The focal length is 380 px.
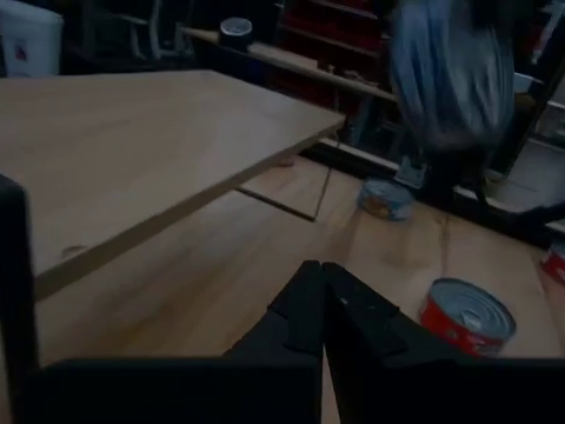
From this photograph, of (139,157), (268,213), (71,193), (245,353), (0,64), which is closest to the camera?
(245,353)

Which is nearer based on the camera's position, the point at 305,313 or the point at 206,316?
the point at 305,313

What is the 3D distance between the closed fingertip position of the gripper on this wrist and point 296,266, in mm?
312

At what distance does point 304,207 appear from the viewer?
0.55 m

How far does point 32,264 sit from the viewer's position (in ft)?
0.38

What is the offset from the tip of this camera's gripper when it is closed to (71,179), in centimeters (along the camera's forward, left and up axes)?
(6.9, 11.1, 3.5)

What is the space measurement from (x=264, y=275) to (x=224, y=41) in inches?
53.30

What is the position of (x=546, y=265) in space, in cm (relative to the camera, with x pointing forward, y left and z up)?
(56.0, -39.8, -8.1)

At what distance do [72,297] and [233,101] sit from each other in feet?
0.75

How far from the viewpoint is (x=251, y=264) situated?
1.326 ft

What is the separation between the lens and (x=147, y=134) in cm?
25.2

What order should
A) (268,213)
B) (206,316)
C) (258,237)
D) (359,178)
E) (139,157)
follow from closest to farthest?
(139,157)
(206,316)
(258,237)
(268,213)
(359,178)

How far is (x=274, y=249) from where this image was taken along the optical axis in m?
0.44

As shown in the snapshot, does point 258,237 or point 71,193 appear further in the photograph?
point 258,237

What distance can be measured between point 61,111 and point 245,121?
140 mm

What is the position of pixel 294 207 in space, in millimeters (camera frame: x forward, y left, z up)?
(544, -18, 6)

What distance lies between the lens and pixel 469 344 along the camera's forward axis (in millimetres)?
341

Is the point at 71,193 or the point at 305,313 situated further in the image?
the point at 71,193

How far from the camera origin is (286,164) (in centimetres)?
68.2

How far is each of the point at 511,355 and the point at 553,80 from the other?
4.57m

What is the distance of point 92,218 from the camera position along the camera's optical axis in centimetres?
15.6

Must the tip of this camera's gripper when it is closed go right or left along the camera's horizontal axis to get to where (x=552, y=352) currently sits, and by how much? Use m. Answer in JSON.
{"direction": "right", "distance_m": 0.273}

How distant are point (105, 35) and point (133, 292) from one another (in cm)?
361.5

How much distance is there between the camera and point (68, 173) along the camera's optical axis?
0.18 meters

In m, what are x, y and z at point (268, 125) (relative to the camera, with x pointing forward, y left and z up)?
(0.341, 0.012, 0.077)

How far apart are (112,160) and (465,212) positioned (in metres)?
0.63

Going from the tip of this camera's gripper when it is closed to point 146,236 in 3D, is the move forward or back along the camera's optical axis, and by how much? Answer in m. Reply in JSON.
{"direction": "forward", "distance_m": 0.060}
